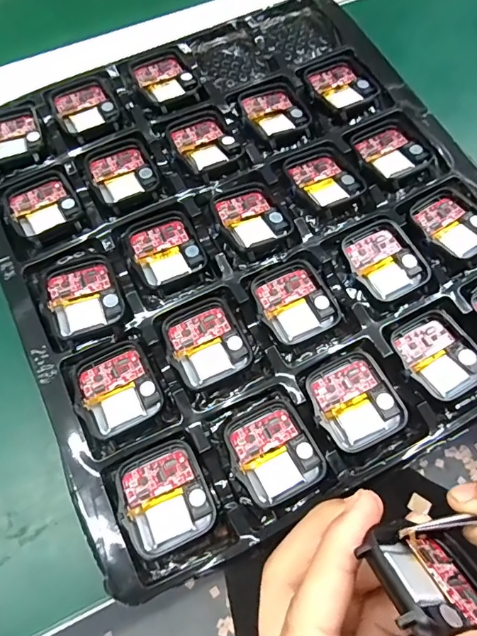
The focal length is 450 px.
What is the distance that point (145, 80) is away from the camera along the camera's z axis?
28.1 centimetres

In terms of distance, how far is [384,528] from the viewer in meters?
0.16

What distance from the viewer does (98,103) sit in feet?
0.91

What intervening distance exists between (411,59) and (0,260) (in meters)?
0.32

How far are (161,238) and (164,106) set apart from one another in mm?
92

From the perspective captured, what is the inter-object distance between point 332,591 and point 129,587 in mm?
86

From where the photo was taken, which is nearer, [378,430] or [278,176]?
[378,430]

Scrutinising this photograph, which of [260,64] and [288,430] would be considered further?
[260,64]

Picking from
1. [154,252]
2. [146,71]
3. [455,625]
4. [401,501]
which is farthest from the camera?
[401,501]

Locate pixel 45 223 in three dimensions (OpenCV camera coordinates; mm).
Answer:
(-106, -52, 245)

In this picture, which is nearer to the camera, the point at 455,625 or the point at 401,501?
the point at 455,625

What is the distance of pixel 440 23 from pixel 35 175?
0.32 m

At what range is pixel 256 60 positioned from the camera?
11.61 inches

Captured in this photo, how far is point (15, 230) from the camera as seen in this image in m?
0.24

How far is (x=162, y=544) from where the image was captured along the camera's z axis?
19.2cm

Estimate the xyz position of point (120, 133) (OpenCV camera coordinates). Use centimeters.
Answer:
(-7.1, -11.1, 26.7)

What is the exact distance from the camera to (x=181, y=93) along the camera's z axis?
0.915ft

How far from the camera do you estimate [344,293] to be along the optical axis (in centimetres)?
24.3

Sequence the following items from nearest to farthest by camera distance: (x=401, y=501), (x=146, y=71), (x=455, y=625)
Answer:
(x=455, y=625)
(x=146, y=71)
(x=401, y=501)

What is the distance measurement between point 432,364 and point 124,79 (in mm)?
250

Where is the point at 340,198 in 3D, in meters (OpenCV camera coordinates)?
(0.057, -0.067, 0.251)

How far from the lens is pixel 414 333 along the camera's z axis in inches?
9.07

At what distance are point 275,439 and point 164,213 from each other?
135 millimetres
